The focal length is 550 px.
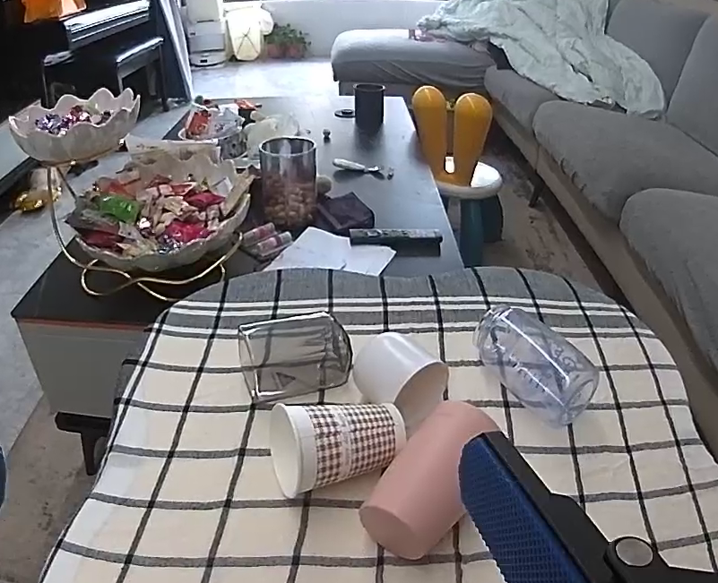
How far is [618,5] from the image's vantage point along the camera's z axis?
2.23 metres

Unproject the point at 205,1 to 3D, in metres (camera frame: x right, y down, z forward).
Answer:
(-1.218, -2.531, 4.173)

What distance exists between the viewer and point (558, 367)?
0.46 metres

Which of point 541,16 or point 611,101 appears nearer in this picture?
point 611,101

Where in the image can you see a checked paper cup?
(333, 443)

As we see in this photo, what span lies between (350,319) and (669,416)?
14.31 inches

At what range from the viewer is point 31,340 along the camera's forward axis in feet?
2.42

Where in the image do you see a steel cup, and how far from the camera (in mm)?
(295, 358), 543 mm

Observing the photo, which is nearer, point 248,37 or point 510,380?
point 510,380

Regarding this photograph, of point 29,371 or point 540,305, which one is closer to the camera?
point 540,305

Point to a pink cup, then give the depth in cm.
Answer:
(423, 492), 35.7 cm

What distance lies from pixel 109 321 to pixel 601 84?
6.416 feet

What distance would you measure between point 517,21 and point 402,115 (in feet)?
4.12

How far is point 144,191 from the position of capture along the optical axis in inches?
33.32

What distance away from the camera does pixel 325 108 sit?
5.325 feet

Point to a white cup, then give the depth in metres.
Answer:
(401, 373), 0.449 metres

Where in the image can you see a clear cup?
(535,363)

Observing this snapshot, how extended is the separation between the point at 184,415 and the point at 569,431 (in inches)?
14.04

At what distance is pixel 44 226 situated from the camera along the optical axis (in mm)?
1829

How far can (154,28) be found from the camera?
293.3 cm

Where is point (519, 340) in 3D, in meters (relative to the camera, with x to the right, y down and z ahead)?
(0.149, 0.045, 0.492)

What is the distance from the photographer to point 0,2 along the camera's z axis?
1.75 metres
